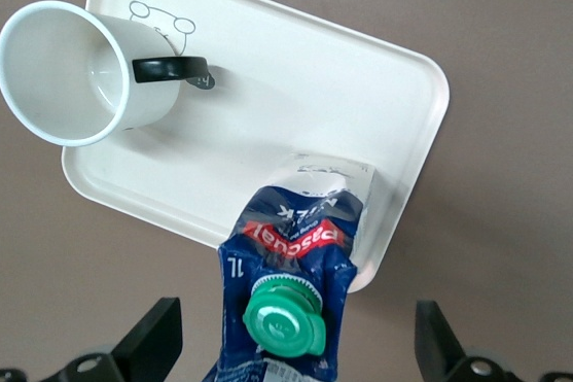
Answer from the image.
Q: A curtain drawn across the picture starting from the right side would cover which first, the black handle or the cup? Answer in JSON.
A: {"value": "the black handle"}
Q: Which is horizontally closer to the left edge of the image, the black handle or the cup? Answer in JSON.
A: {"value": "the cup"}
